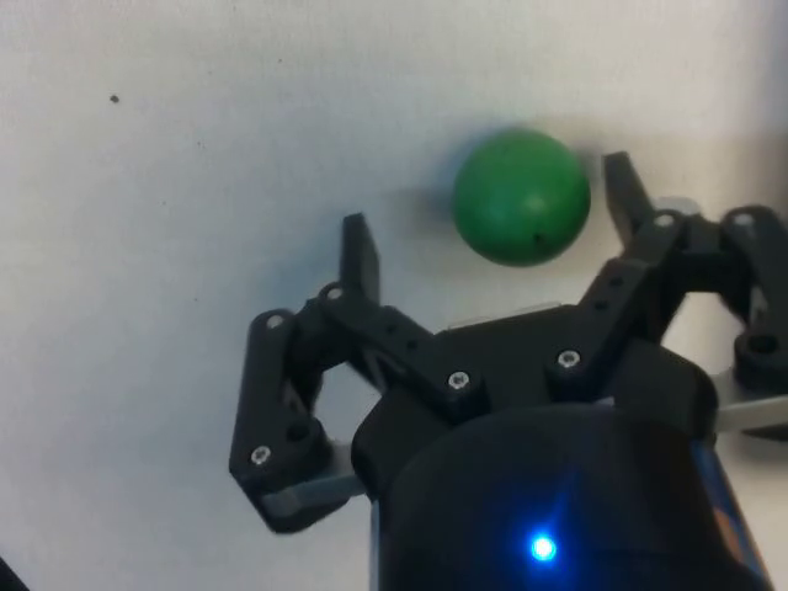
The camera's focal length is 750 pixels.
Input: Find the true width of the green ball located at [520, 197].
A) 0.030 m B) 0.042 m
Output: B) 0.042 m
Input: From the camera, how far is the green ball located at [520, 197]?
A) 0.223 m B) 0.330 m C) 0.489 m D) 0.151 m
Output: A) 0.223 m
